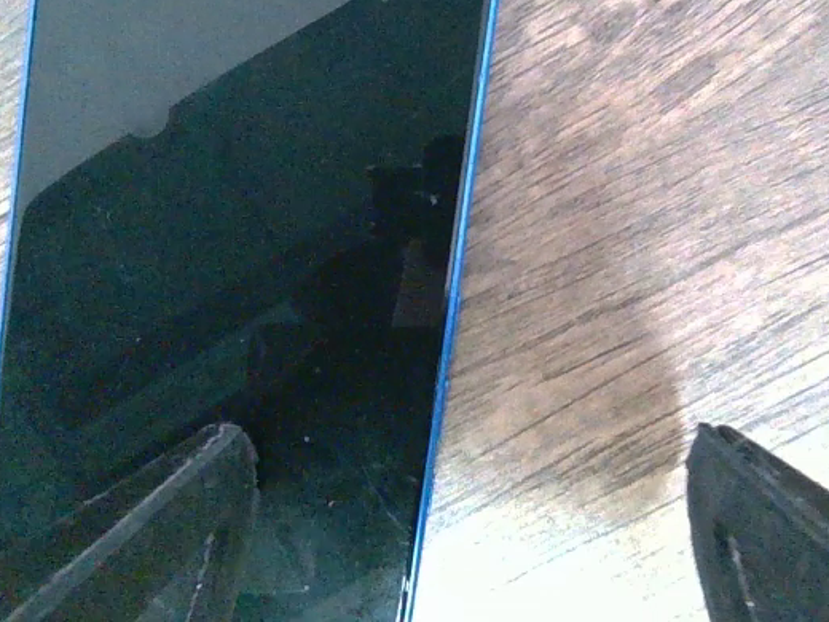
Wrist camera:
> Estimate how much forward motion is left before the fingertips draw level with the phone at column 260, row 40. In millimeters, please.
28 millimeters
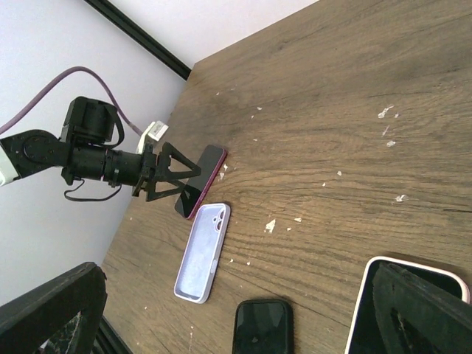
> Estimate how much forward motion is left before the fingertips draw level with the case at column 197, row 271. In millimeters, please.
267 millimeters
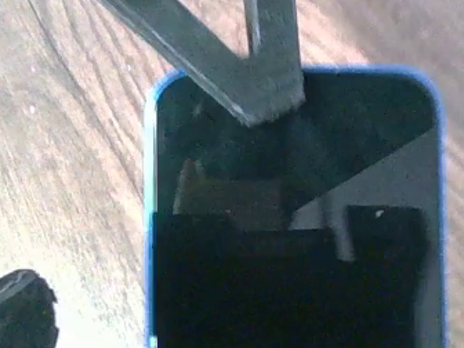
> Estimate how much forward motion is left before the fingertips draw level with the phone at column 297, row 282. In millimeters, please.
25 millimeters
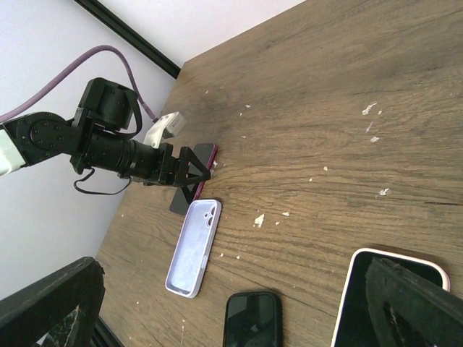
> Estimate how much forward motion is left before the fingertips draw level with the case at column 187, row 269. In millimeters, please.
264 millimeters
